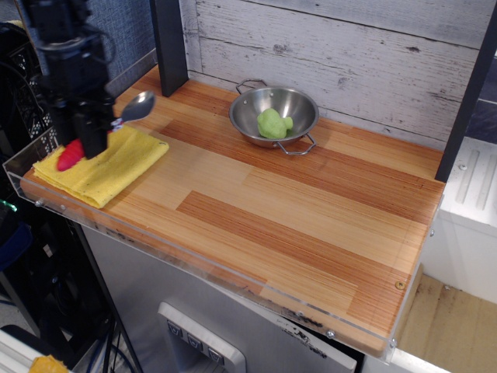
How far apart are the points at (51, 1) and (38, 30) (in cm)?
2.8
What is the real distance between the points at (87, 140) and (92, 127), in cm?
1.4
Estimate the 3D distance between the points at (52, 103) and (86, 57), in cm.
5.9
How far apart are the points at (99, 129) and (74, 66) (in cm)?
6.1
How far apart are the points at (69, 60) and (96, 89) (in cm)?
3.5
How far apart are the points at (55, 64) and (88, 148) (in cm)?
7.9
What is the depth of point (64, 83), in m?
0.413
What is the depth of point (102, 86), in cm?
43.2
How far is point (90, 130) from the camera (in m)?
0.428
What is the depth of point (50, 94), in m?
0.443
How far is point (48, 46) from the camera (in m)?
0.389
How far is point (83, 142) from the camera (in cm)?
44.0
